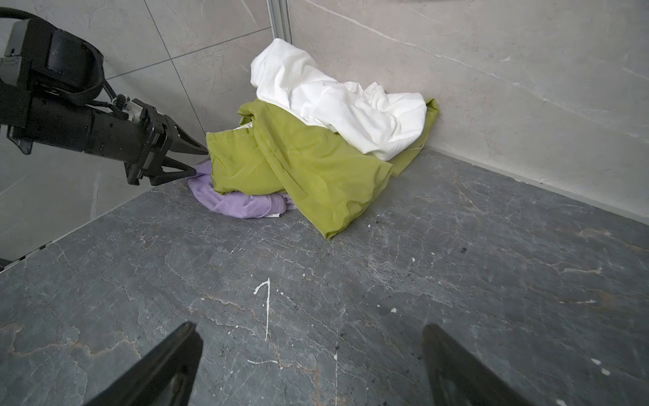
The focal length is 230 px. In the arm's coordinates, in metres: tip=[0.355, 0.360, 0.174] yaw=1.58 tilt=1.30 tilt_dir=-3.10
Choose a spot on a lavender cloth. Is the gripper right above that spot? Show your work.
Lavender cloth: at (238, 205)
Spot straight below the gripper: (328, 404)
Gap right in the image: about -0.127 m
Gap up in the image: about 0.226 m
Image right, in the arm's axes = (cos(yaw), sin(yaw)) = (cos(1.58), sin(1.58)) = (-0.009, 1.000)
Image up, in the arm's axes = (-sin(yaw), cos(yaw)) = (-1.000, -0.009)
Move = gap right * image right + gap up * image up = -0.127 * (-0.009, 1.000) + 0.226 * (-1.000, -0.009) = (-0.225, -0.129) m
Goal = tip + move = (0.355, 0.360) + (-0.225, -0.129) = (0.130, 0.231) m
Length of the move = sqrt((-0.225)^2 + (-0.129)^2) = 0.259 m
Lined up (within 0.02 m)? 0.259 >= 0.02, so no
